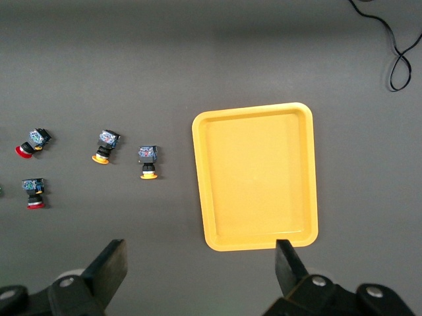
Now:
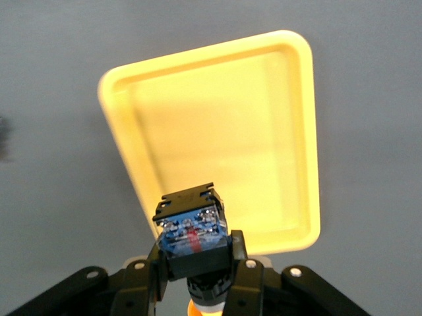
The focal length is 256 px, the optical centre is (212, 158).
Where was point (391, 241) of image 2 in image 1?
[370, 251]
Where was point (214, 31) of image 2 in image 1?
[259, 100]
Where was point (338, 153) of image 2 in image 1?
[329, 178]
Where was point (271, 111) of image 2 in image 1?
[288, 147]
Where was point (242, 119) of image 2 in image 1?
[270, 150]
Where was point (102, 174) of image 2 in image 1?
[174, 179]
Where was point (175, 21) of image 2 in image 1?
[239, 93]
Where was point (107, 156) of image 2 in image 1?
[181, 166]
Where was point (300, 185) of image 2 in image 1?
[304, 198]
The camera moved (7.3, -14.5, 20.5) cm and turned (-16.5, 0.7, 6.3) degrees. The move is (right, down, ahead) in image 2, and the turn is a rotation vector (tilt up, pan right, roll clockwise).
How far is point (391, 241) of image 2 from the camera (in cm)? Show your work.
In image 1: (370, 251)
Lens distortion: small
With the camera's turn undone = (370, 251) rotated by (16.5, -0.7, -6.3) degrees = (363, 157)
Shift in y = 157 - 241 = -84 px
Pixels from centre = 157 - 158 = -1 px
Depth = (focal length · move down - pixels from centre · move ahead) / shift = (256 · (-14.5) - (-1) · 20.5) / (-84) = (-3712 - (-20.5)) / (-84) = -3691.5 / (-84) = 43.9 cm
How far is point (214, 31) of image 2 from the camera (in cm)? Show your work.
In image 1: (259, 100)
Lens distortion: small
With the camera's turn undone = (259, 100) rotated by (16.5, -0.7, -6.3) degrees = (249, 9)
Shift in x = 249 - 214 = 35 px
Pixels from centre = 249 - 212 = 37 px
Depth = (focal length · move right - pixels from centre · move ahead) / shift = (256 · 7.3 - 37 · 20.5) / 35 = (1868.8 - 758.5) / 35 = 1110.3 / 35 = 31.7 cm
